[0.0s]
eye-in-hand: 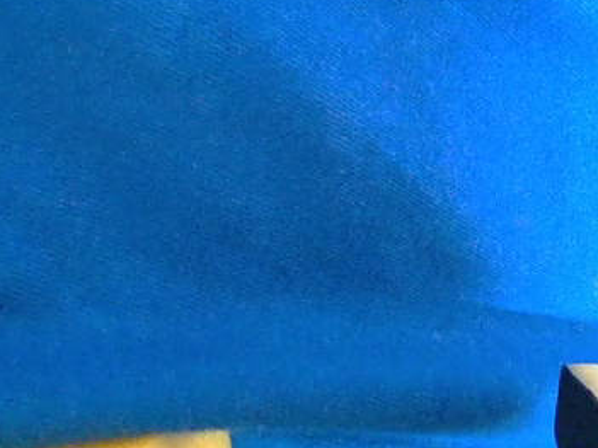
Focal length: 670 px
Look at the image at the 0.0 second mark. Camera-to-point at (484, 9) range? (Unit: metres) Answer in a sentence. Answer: The point at (484, 9) appears at a camera distance of 0.091 m.
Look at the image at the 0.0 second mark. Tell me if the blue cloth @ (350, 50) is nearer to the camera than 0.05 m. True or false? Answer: False
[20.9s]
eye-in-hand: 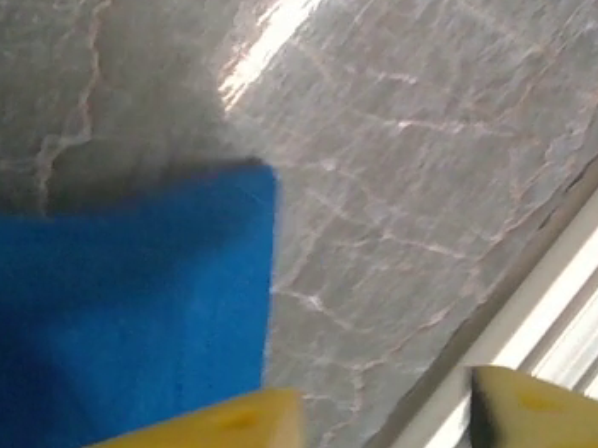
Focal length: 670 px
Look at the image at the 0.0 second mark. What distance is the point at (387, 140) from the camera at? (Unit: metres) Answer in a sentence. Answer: Looking through the camera, the point at (387, 140) is about 0.092 m away.
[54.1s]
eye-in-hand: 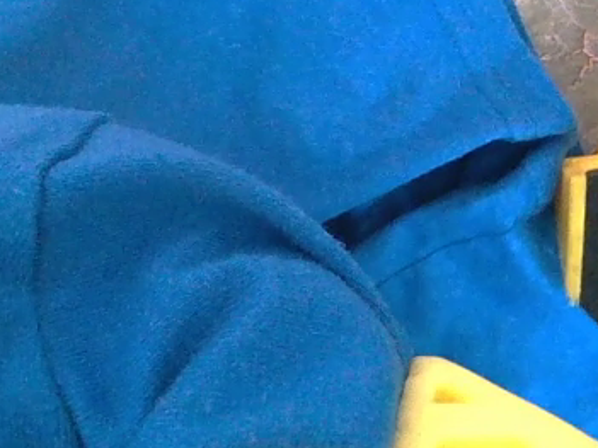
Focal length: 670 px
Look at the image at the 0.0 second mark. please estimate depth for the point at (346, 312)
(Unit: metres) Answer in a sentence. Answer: From the lens, the point at (346, 312) is about 0.097 m away.
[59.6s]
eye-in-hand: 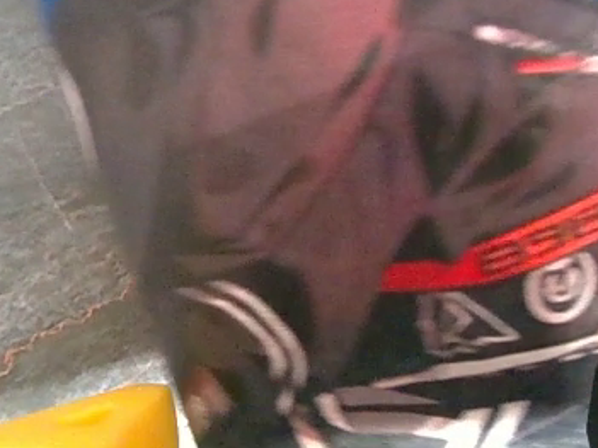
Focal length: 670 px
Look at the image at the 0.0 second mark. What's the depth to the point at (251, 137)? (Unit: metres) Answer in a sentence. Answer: The z-distance from the camera to the point at (251, 137) is 0.086 m.
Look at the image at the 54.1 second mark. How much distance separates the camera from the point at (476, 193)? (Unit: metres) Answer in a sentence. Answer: Seen from the camera, the point at (476, 193) lies at a depth of 0.173 m.
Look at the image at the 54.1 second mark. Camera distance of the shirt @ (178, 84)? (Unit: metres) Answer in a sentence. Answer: The distance between the lens and the shirt @ (178, 84) is 0.185 m.
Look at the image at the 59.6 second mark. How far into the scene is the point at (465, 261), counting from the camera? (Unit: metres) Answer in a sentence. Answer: The point at (465, 261) is at a depth of 0.096 m.
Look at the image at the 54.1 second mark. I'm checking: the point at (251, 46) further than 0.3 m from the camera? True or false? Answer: False
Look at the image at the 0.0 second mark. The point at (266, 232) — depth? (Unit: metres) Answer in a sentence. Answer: The point at (266, 232) lies at roughly 0.090 m from the camera.
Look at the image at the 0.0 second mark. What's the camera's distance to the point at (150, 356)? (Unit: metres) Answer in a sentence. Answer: The point at (150, 356) lies at roughly 0.085 m from the camera.
